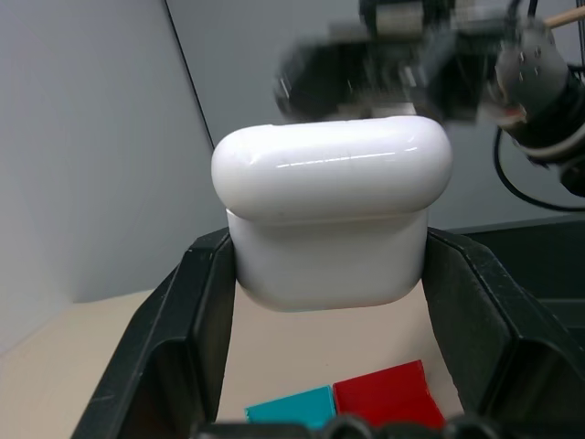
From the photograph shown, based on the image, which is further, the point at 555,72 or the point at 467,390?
the point at 555,72

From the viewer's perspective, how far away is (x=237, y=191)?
2.92 inches

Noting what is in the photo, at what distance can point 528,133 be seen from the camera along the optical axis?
0.257m

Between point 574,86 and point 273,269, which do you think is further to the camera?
point 574,86

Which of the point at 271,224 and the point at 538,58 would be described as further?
the point at 538,58

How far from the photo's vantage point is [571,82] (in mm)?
235

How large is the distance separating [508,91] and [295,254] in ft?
0.712

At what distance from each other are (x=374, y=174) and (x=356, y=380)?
9.49 inches

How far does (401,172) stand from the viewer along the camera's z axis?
72 millimetres

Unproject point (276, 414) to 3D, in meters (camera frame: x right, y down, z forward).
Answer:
(-0.012, 0.151, 0.277)

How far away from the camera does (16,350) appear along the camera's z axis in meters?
0.649

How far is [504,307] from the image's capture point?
61mm

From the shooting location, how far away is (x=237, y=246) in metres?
0.086

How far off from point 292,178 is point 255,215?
12mm

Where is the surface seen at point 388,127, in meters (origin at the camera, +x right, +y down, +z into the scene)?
(0.020, -0.019, 0.074)

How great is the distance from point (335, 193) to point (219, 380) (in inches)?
1.77

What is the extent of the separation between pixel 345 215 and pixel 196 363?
0.136ft

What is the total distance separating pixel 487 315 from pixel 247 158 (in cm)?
5.3

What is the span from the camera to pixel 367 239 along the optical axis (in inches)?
3.33

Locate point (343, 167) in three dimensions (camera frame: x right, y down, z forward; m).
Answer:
(0.010, -0.011, 0.073)

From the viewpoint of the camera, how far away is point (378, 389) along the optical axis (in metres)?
0.273
